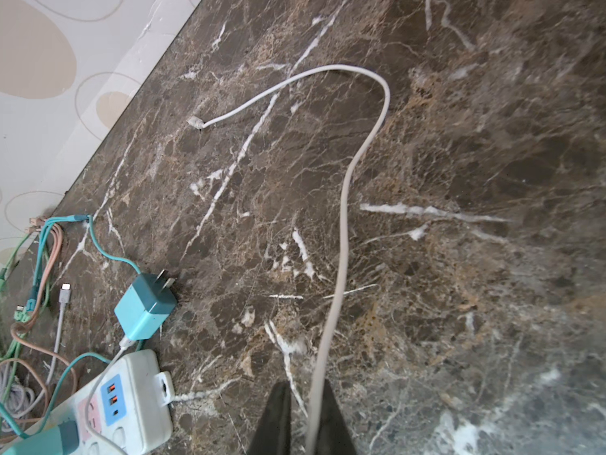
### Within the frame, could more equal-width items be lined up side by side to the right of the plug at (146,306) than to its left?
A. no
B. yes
B.

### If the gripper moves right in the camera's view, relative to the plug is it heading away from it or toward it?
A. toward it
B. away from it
B.

